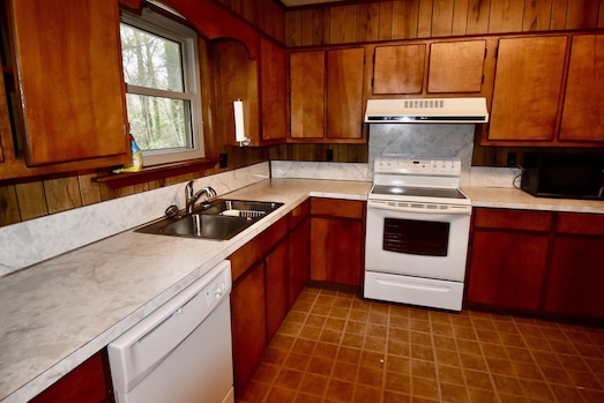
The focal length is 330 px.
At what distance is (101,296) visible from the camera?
1.06 meters

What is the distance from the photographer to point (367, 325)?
8.02 feet

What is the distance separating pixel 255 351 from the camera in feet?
6.25

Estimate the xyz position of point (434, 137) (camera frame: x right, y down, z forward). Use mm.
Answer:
(1203, -577, 2934)

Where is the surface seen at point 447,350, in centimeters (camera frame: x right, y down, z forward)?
(95, 97, 216)

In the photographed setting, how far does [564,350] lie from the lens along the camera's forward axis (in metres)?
2.15

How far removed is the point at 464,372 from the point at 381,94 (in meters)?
2.10

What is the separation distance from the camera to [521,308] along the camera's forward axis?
250 centimetres

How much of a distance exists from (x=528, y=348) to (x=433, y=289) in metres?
0.67

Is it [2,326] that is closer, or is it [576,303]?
[2,326]

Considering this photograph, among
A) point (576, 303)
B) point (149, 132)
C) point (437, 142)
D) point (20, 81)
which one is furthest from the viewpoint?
point (437, 142)

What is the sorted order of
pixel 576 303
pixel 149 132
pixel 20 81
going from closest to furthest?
pixel 20 81 < pixel 149 132 < pixel 576 303

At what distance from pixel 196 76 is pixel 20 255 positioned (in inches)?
58.5

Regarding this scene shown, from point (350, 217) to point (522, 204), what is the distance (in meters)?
1.24

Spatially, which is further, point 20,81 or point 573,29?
point 573,29

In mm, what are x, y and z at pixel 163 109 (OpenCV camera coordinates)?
(-877, -588, 2068)

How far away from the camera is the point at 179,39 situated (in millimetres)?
2124

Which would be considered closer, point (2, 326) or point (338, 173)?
point (2, 326)

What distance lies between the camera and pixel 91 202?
1.51m

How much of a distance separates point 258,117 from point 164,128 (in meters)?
0.68

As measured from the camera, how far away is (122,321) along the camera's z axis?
3.09 ft

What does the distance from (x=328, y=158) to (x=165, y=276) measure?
7.50 feet

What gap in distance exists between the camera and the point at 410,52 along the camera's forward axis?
2.61 meters
